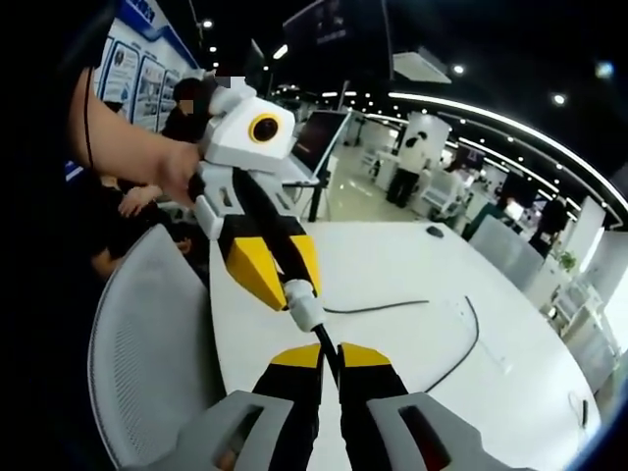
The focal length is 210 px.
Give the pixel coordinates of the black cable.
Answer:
[464,358]

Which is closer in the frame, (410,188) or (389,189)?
(410,188)

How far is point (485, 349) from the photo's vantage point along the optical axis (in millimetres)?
376

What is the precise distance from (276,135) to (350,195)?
349.5 cm

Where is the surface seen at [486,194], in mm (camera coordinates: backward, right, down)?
(-4231, 4408, -1349)

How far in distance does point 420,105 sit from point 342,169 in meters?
3.234

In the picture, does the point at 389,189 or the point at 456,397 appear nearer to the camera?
the point at 456,397

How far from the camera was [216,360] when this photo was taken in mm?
278

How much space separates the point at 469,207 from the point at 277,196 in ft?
18.809

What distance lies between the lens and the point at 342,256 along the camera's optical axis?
59.4cm

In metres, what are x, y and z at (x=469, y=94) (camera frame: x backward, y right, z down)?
(-2.745, 3.177, -3.260)

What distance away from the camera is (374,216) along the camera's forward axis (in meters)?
3.031

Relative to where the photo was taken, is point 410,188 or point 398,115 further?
point 398,115

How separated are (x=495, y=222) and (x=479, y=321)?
0.734 metres

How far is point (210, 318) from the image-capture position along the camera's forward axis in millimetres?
347

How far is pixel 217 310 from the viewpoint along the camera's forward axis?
1.135ft

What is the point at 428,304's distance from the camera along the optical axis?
494 mm

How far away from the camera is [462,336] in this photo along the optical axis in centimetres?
41.3
